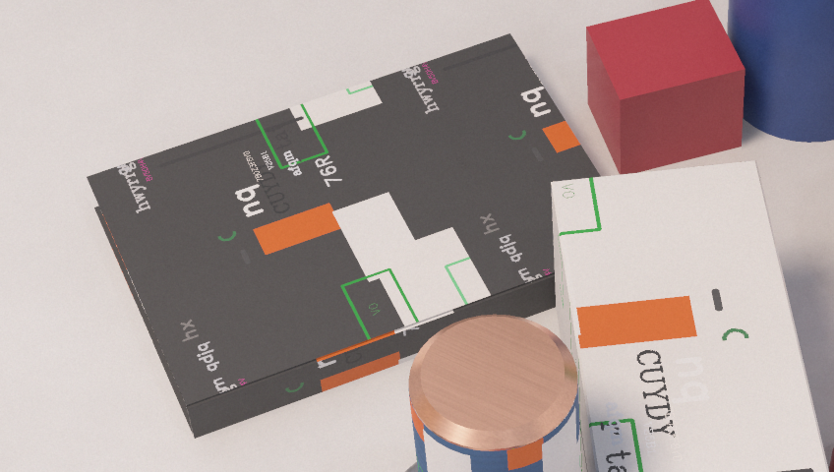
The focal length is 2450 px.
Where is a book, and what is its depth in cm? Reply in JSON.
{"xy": [342, 230], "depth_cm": 95.7}
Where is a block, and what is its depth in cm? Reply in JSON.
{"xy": [665, 87], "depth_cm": 96.0}
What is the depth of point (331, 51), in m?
1.050
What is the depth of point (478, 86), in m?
1.003
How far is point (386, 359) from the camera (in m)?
0.931
